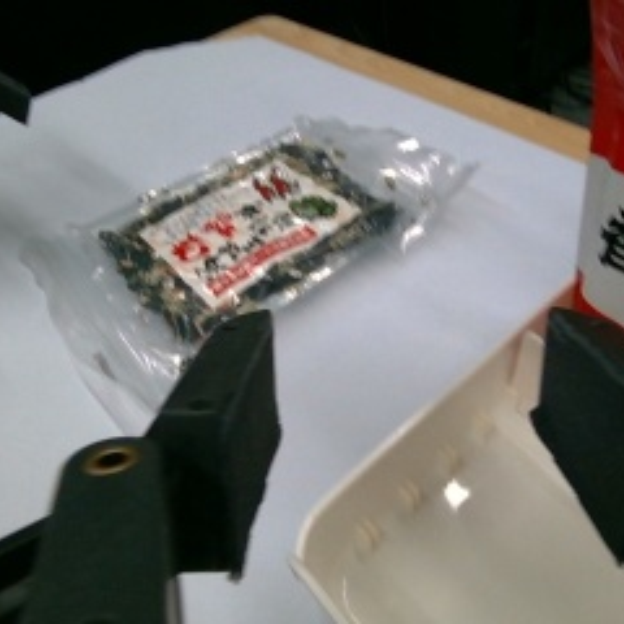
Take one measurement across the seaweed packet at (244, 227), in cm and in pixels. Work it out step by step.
True size ≈ 27.0 cm
Edge pixels: (68, 345), (390, 131)
Size in pixels = √((390 − 68)² + (345 − 131)²) = 387 px
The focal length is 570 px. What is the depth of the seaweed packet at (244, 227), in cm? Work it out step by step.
Depth = focal length × true size ÷ size in pixels = 570 × 27.0 ÷ 387 = 39.8 cm
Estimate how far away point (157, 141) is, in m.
0.490
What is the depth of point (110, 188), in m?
0.447
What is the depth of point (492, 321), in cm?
33.2
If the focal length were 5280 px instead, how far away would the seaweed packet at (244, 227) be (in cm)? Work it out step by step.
Depth = focal length × true size ÷ size in pixels = 5280 × 27.0 ÷ 387 = 368.4 cm
